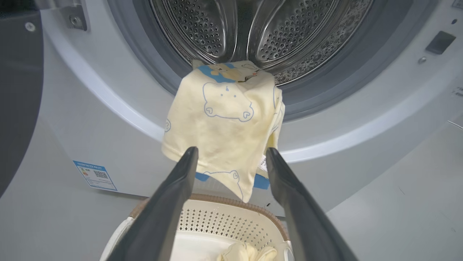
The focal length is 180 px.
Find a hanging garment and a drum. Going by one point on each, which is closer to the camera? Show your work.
Hanging garment: at (224, 119), depth ≈ 22.4 cm
Drum: at (253, 29), depth ≈ 51.4 cm
Comparison: 22.4 < 51.4
Closer to the camera: hanging garment
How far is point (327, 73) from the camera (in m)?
0.261
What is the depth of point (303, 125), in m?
0.268
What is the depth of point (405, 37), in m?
0.180
